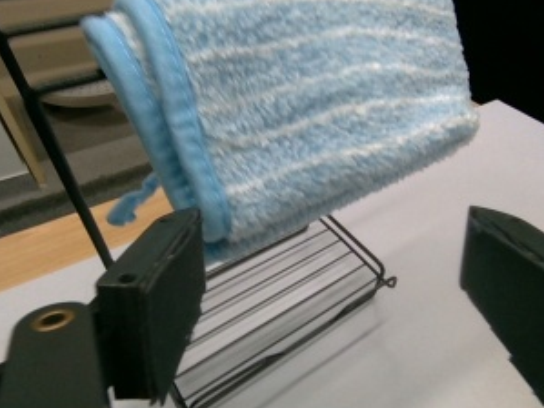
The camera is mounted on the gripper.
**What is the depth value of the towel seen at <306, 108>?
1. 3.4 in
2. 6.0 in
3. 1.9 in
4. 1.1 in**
2.

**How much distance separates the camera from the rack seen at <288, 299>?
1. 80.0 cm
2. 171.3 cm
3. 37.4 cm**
3.

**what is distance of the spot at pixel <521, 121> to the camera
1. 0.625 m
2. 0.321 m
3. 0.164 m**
1.

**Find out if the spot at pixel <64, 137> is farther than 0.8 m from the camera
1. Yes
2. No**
1.

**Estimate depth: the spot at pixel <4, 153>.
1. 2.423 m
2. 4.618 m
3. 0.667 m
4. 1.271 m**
4.

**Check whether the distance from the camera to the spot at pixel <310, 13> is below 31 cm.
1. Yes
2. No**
1.

